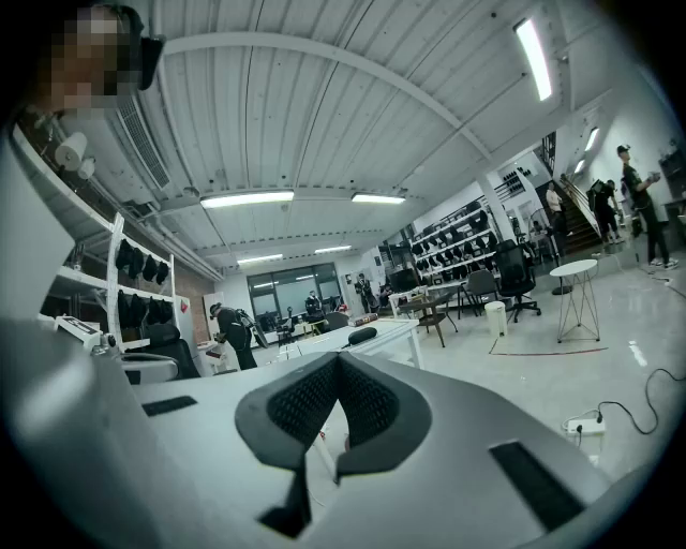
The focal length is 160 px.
Q1. Okay, pixel <456, 356> versus pixel <344, 240>: which one's closer to the camera?
A1. pixel <456, 356>

Q2. Where in the image do you see a distant table, and how far from the camera (in meters)?
A2. <375, 341>, 0.78 m

Q3. How much distance separates the camera from pixel <279, 309>, in meters?
A3. roughly 4.32 m

